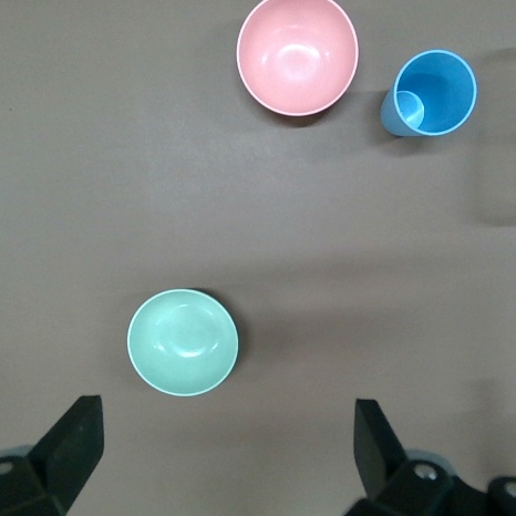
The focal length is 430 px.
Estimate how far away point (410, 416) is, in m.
0.582
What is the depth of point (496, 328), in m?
0.565
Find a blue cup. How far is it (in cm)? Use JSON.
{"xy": [431, 97], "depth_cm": 50.4}
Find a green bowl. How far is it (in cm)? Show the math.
Position in the image: (183, 336)
Edge pixels: (127, 342), (237, 342)
Span in the image = 237 − 127 = 110 px
Physical span ≈ 13.6 cm
Depth = focal length × physical span / span in the image = 430 × 13.6 / 110 = 53.2 cm
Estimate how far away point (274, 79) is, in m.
0.516
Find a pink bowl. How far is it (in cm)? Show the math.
Position in the image: (298, 45)
Edge pixels: (237, 52), (358, 52)
Span in the image = 358 − 237 = 121 px
Physical span ≈ 13.5 cm
Depth = focal length × physical span / span in the image = 430 × 13.5 / 121 = 48.0 cm
